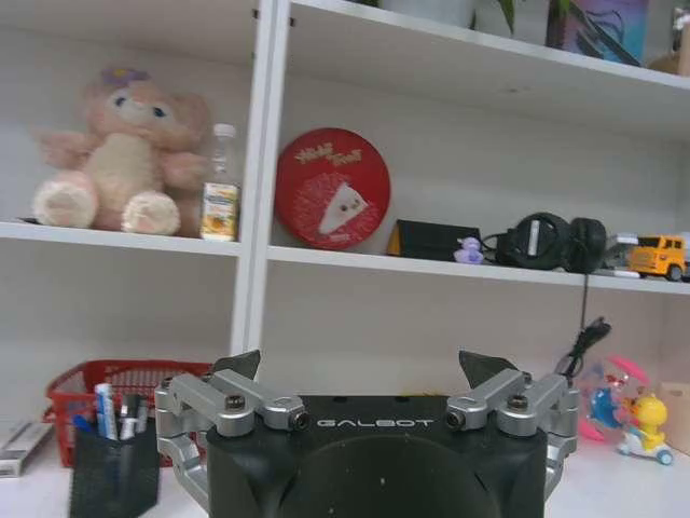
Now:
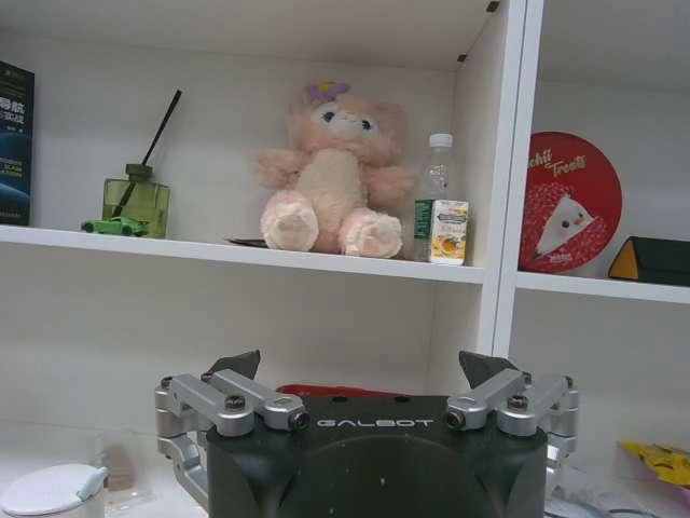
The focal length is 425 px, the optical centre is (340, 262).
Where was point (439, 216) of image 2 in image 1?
[208, 197]
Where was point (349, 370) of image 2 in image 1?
[159, 344]
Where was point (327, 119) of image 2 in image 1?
[118, 104]
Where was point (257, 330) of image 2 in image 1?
[61, 309]
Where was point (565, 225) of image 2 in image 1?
[344, 208]
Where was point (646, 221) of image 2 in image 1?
[421, 208]
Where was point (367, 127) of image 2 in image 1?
[159, 115]
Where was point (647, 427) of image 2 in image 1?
[423, 379]
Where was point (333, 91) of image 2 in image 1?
[127, 78]
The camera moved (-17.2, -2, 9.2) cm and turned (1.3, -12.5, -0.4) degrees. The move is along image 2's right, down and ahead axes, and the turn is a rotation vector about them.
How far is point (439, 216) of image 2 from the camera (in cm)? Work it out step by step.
In image 1: (208, 197)
Lens distortion: small
With the camera's turn undone = (208, 197) rotated by (-1.3, 12.5, 0.4) degrees = (305, 209)
Disparity in x = 305 − 439 = -134 px
Pixels from centre = 305 − 340 = -35 px
Depth = (focal length × move right − pixels from centre × move ahead) / disparity = (425 × (-17.2) − (-35) × 9.2) / (-134) = (-7310 − (-322)) / (-134) = -6988 / (-134) = 52.1 cm
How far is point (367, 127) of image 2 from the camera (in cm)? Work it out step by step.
In image 1: (159, 115)
Lens distortion: small
With the camera's turn undone = (159, 115) rotated by (-1.3, 12.5, 0.4) degrees = (262, 134)
Disparity in x = 262 − 367 = -105 px
Pixels from centre = 262 − 340 = -78 px
Depth = (focal length × move right − pixels from centre × move ahead) / disparity = (425 × (-17.2) − (-78) × 9.2) / (-105) = (-7310 − (-717.6)) / (-105) = -6592.4 / (-105) = 62.8 cm
